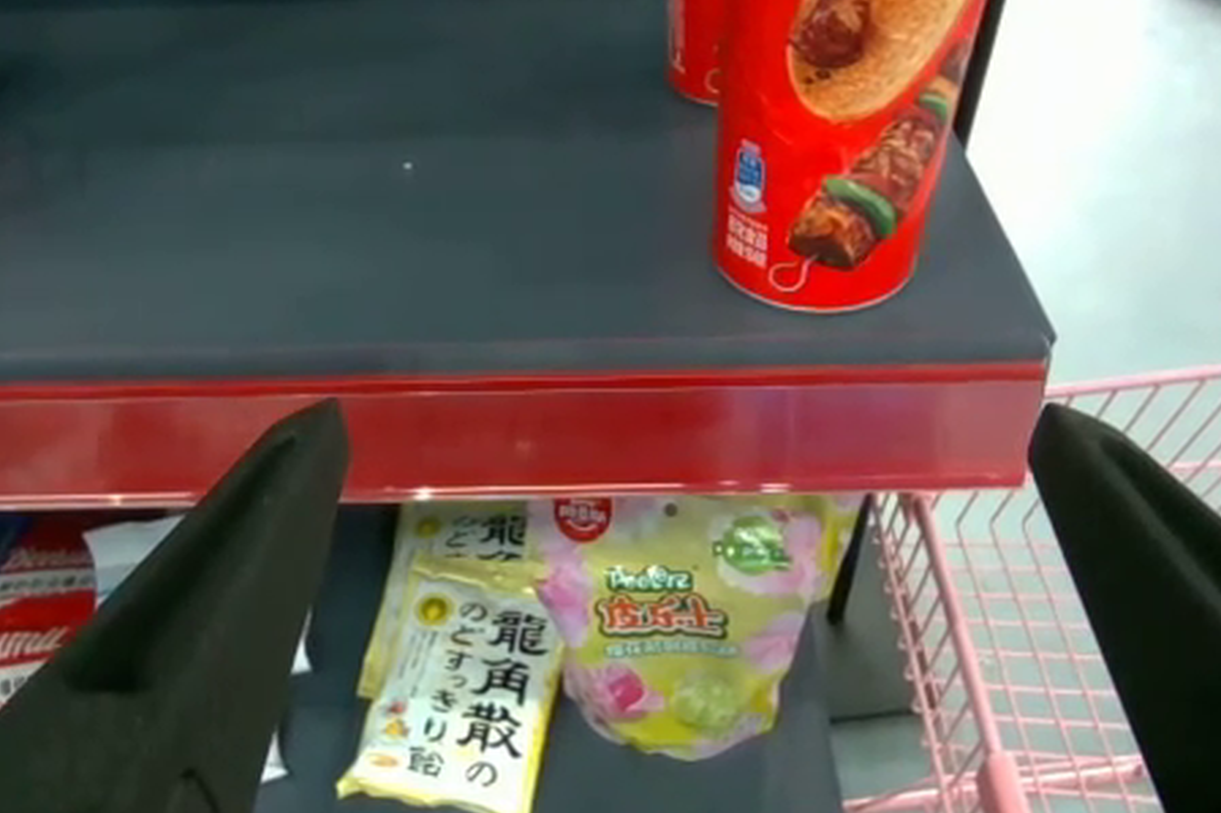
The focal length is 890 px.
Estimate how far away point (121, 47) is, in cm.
43.0
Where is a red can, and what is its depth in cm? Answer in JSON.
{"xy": [847, 53], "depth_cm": 22.2}
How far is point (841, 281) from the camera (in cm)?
27.2
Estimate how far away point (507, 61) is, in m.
0.406
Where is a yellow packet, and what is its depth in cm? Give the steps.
Position in the image: (460, 716)
Edges: (433, 806), (482, 563)
Size in the image = sqrt((482 - 433)^2 + (806 - 563)^2) = 248 px
Real size: about 18.2 cm
Distance from the camera = focal length * real size / size in the image = 890 * 18.2 / 248 = 65.3 cm
